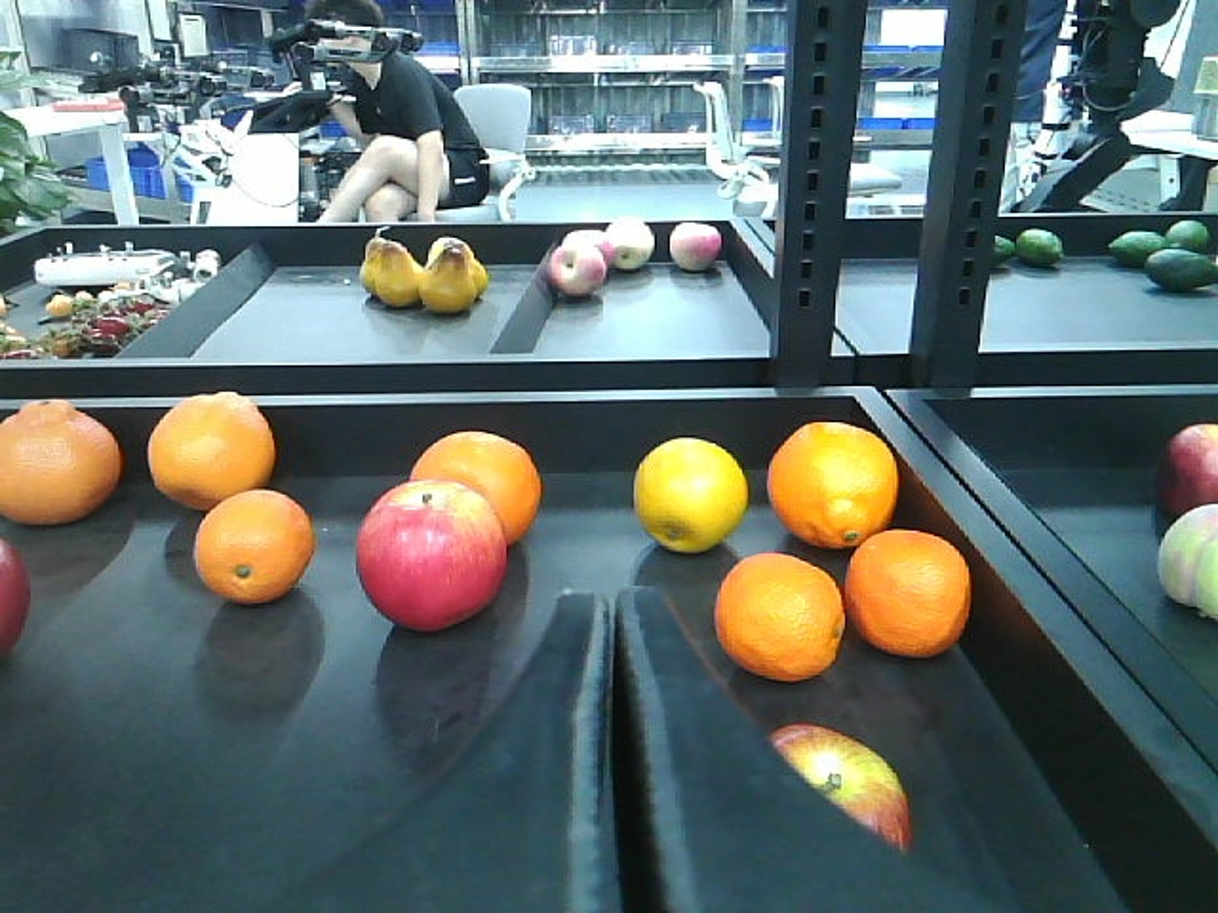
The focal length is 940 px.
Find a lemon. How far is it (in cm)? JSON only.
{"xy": [691, 485], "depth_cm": 66.7}
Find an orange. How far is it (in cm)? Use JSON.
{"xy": [61, 457], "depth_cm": 74.1}
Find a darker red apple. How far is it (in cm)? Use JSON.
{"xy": [1190, 455], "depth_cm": 71.6}
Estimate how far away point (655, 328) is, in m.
1.23
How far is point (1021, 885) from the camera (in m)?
0.43
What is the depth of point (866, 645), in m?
0.59
